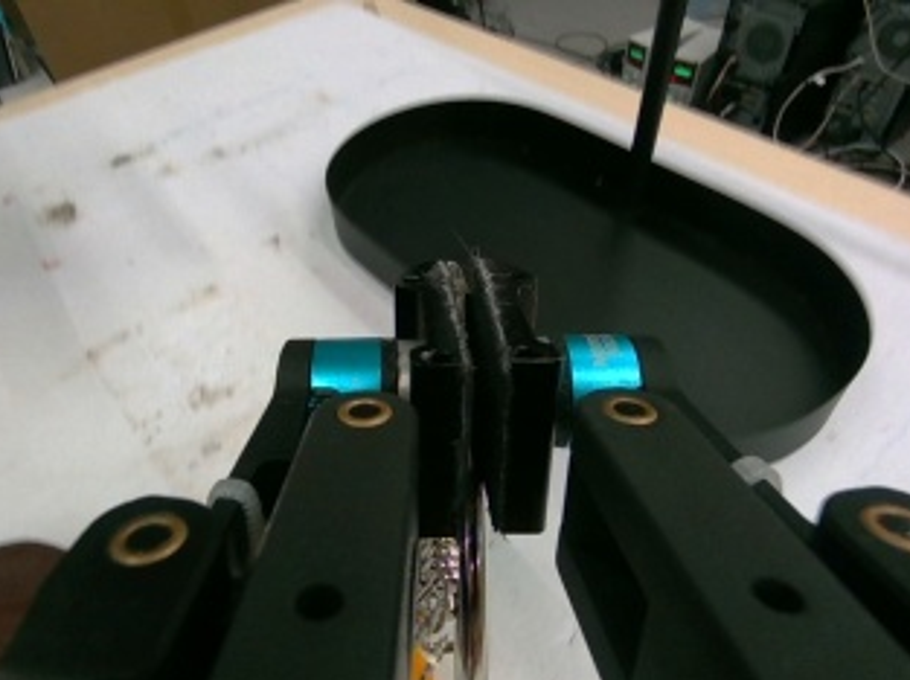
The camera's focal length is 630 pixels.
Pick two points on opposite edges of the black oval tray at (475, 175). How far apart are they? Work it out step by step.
Actual span ≈ 29.2 cm
Edges: (347, 141), (849, 377)
Span in pixels = √((849 - 347)² + (377 - 141)²) = 555 px
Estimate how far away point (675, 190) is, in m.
0.34
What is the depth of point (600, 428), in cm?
7.2
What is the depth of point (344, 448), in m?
0.07
